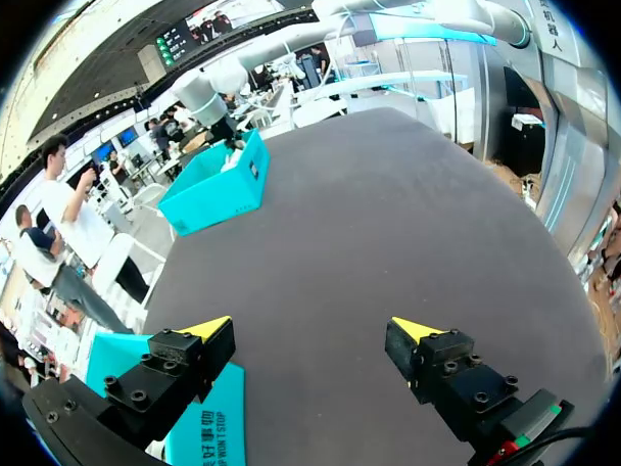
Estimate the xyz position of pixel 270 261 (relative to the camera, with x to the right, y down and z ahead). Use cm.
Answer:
(-8.1, 5.6, 42.5)

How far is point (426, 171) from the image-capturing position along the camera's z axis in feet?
1.588

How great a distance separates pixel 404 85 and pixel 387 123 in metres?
4.667

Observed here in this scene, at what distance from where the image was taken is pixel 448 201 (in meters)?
0.390

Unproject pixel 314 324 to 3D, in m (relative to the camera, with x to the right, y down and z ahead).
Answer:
(0.005, 0.138, 0.306)

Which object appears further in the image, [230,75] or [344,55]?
[344,55]

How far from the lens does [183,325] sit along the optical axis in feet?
1.207

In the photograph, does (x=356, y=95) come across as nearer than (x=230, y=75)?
No

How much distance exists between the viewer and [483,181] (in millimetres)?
396

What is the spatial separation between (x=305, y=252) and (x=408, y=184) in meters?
0.289

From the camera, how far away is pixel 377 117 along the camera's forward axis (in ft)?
2.834

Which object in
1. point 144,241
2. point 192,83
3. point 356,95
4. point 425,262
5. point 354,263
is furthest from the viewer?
point 356,95

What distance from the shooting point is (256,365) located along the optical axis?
0.278 m

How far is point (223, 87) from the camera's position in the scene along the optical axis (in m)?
0.478

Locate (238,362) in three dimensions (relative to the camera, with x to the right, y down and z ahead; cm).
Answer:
(-11.6, 20.6, 28.8)

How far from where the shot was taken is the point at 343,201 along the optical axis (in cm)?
48.9

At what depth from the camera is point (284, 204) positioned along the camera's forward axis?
1.804 feet

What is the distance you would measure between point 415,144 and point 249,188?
52.1 cm

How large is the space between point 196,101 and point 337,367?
2.297ft

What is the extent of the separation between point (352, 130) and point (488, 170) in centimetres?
55.0

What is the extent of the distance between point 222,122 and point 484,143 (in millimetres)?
2123

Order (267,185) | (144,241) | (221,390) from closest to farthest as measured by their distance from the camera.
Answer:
(221,390), (267,185), (144,241)

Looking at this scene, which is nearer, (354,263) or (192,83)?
(354,263)
